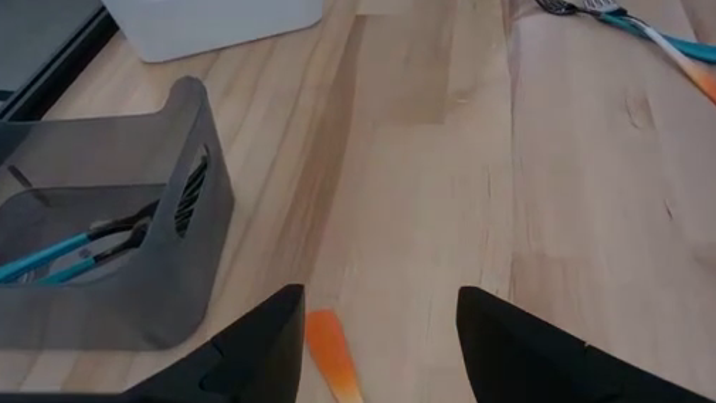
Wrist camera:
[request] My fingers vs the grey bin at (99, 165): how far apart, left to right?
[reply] 179 mm to the left
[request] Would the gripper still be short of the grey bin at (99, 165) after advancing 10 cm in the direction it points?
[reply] yes
